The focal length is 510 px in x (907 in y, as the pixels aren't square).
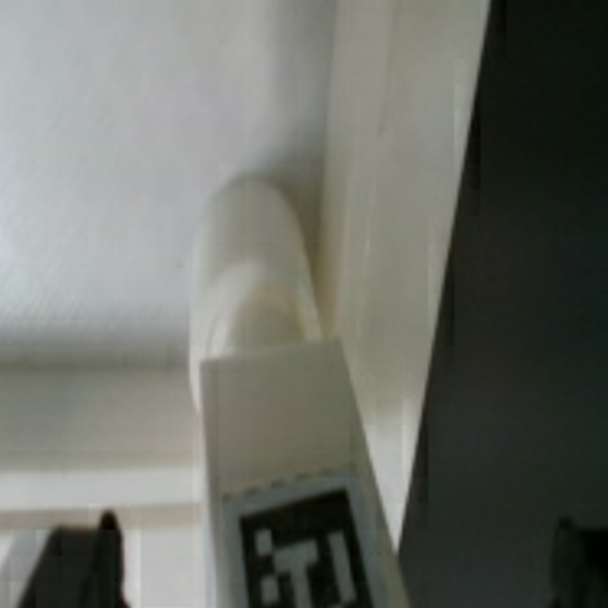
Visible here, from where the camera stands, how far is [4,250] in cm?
13.1

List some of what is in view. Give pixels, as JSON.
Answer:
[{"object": "leg", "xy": [286, 420]}]

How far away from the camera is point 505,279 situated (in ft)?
0.630

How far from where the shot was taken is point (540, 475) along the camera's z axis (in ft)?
0.785

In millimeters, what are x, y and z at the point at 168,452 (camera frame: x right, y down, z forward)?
(-38, 23, 143)

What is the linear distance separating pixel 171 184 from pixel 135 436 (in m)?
0.041

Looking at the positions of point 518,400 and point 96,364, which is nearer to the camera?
point 96,364

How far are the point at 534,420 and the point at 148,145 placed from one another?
17.1 cm

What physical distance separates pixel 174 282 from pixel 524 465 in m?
0.170

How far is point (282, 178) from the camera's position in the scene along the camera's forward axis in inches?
6.22

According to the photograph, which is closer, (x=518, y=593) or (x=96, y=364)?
(x=96, y=364)

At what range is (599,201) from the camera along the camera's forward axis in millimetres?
185

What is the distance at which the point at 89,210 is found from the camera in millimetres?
141

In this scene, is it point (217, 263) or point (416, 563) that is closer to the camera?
point (217, 263)

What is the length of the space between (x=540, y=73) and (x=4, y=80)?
156 millimetres

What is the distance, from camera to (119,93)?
143 millimetres

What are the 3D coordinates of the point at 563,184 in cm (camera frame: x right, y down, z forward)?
(9.0, -2.3, 18.0)

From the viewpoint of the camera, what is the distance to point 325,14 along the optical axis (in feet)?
0.469
